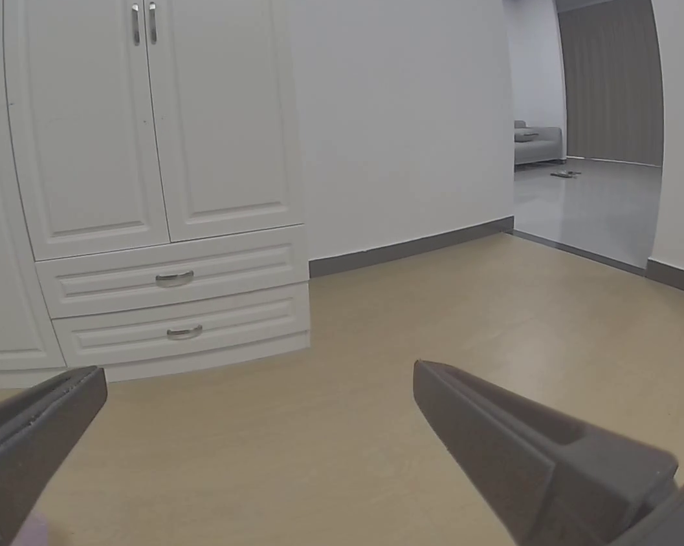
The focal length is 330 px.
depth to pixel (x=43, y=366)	785 mm.
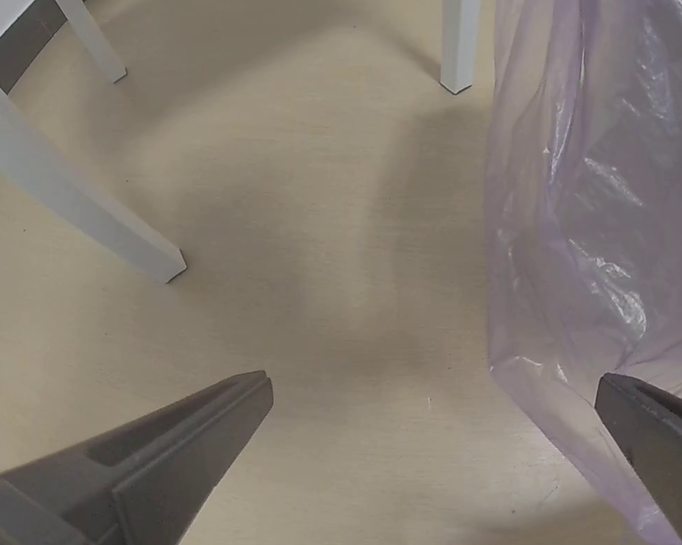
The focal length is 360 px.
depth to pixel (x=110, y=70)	449 mm.
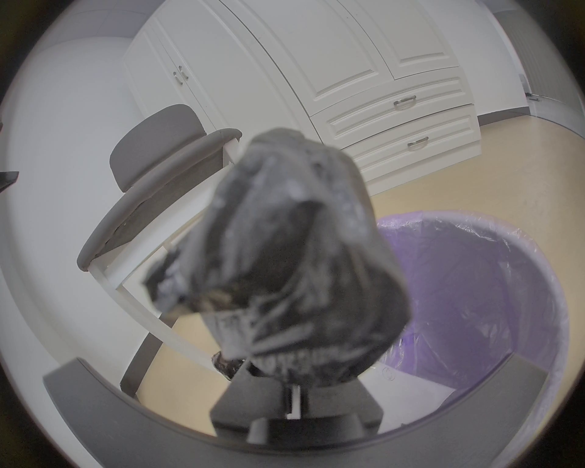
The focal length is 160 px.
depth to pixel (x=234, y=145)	227 mm.
